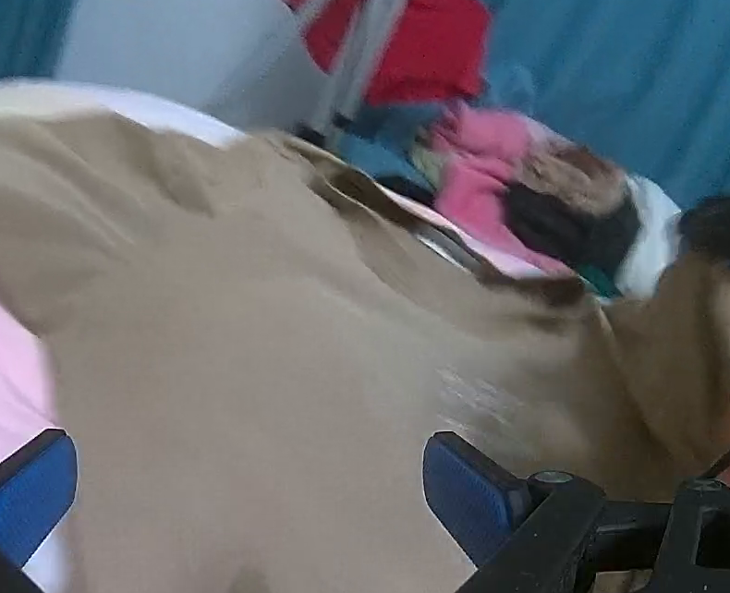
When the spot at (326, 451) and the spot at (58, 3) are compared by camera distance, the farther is the spot at (58, 3).
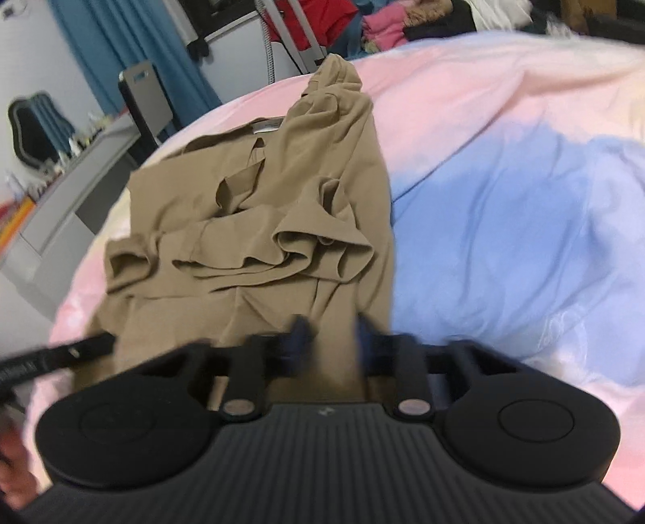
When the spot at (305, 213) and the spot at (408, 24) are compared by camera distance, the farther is the spot at (408, 24).
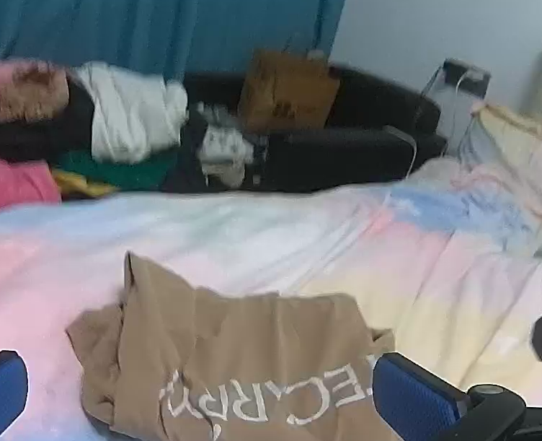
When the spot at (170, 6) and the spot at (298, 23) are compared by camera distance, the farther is the spot at (298, 23).
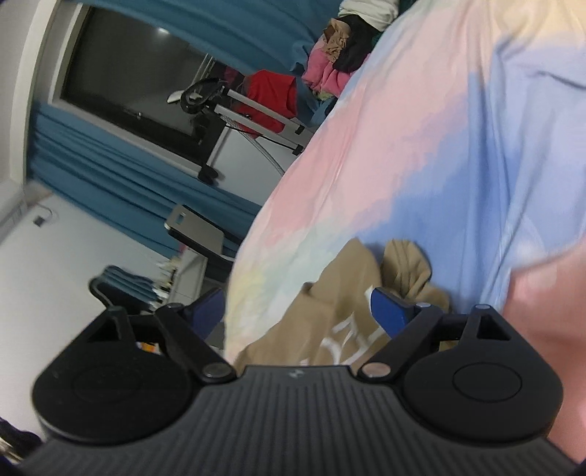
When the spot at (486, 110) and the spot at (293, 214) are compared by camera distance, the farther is the spot at (293, 214).
